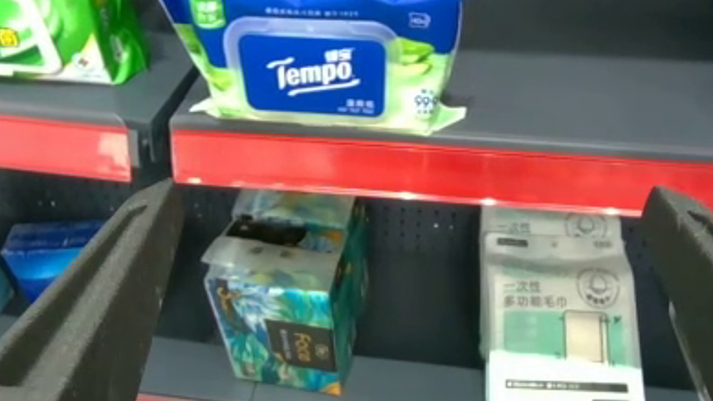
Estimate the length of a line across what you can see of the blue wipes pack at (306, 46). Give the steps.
Real size: about 17.9 cm
Opposite edges: (183, 42), (452, 51)
Size in the image = sqrt((452 - 183)^2 + (51 - 42)^2) = 269 px
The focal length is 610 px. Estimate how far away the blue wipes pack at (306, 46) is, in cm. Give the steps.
Depth = focal length * real size / size in the image = 610 * 17.9 / 269 = 40.6 cm
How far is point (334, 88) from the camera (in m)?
0.398
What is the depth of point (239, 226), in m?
0.644
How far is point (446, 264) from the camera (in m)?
0.842
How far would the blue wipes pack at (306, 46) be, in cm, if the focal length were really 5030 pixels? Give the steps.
Depth = focal length * real size / size in the image = 5030 * 17.9 / 269 = 334.7 cm
